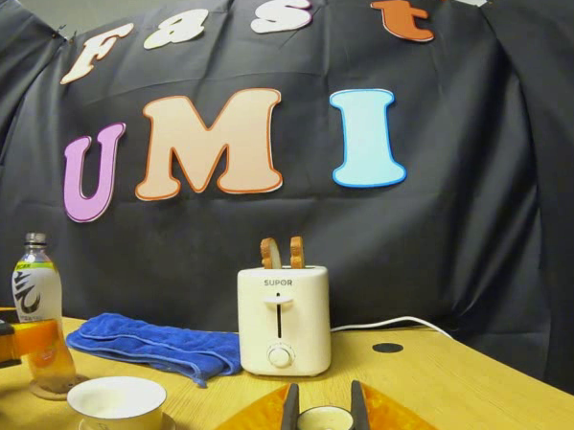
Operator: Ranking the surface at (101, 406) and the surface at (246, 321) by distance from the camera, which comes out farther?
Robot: surface at (246, 321)
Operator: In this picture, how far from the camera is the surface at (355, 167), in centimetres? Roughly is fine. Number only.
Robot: 75
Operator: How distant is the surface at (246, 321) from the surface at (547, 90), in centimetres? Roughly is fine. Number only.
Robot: 91
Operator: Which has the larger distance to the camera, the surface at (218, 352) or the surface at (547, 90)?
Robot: surface at (547, 90)
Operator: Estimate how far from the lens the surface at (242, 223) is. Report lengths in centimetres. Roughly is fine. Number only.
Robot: 76
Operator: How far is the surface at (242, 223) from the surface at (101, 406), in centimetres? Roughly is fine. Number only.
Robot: 60
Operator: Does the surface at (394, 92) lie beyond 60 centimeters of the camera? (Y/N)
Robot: Y
